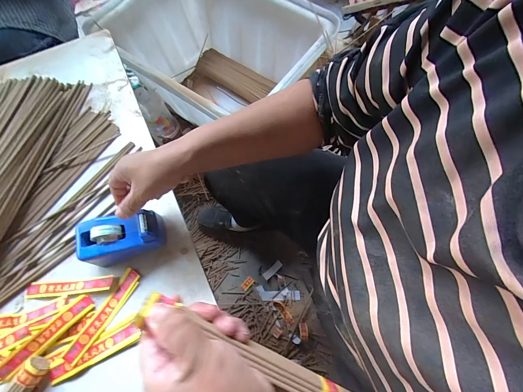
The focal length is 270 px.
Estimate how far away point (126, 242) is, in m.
0.340
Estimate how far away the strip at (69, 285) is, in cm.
37.1
